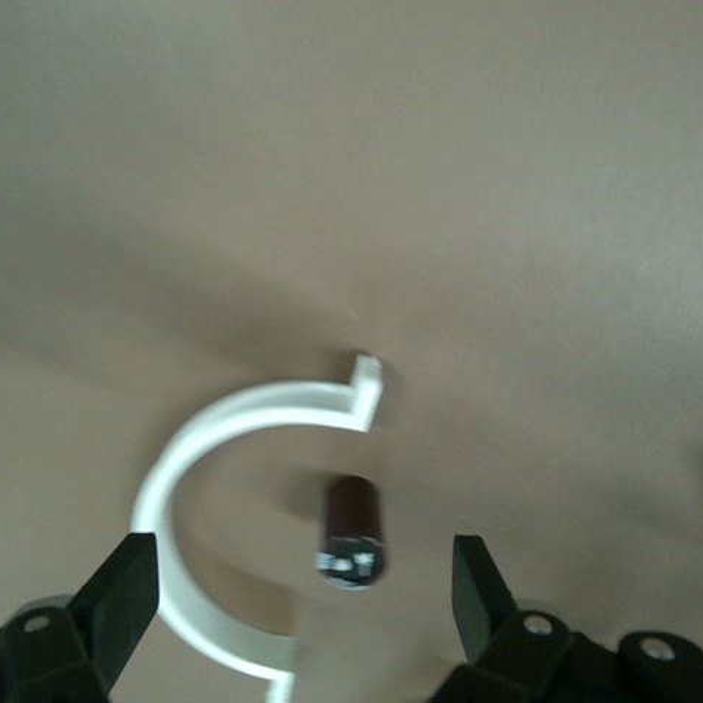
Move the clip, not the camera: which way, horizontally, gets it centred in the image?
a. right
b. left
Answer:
a
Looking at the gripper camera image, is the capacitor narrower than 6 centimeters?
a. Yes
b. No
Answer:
a
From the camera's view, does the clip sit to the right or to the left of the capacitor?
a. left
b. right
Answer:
a
